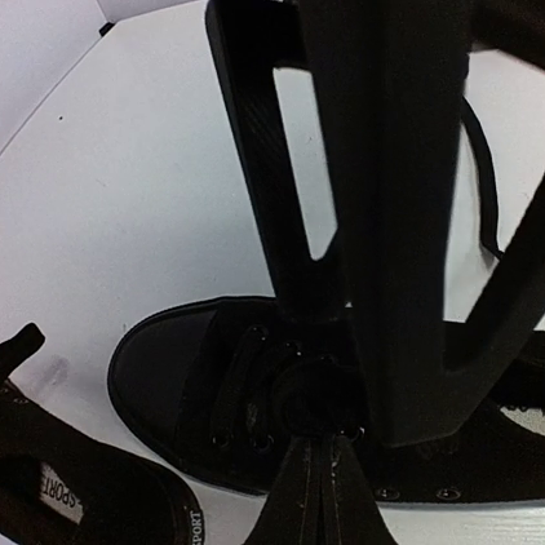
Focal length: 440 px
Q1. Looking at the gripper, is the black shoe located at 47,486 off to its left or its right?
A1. Left.

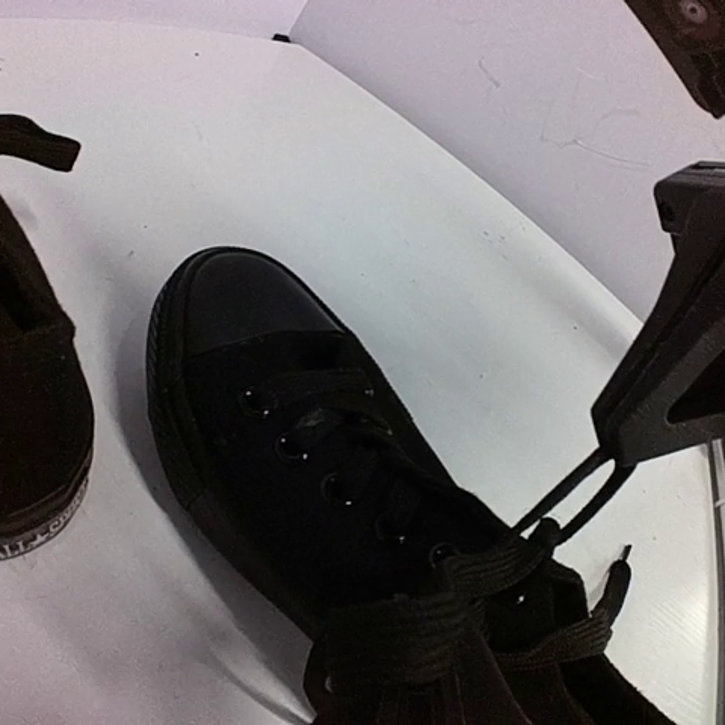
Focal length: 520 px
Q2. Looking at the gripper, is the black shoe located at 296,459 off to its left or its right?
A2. Left.

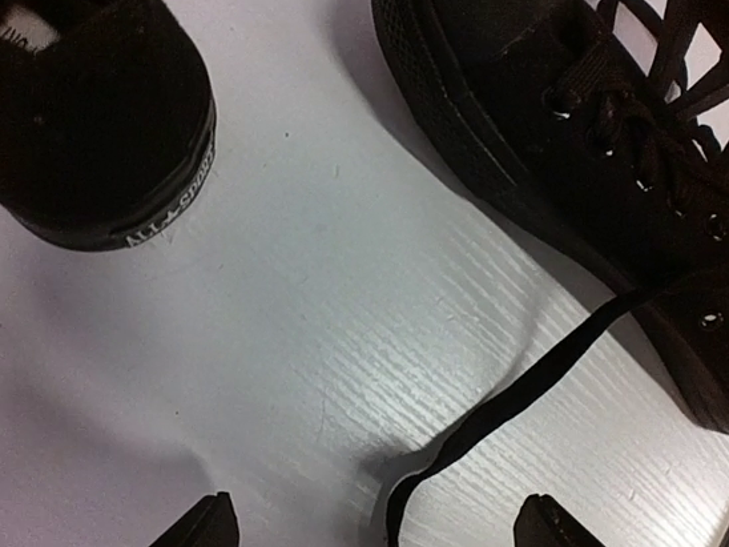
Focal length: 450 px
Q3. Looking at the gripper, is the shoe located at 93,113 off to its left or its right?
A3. Left.

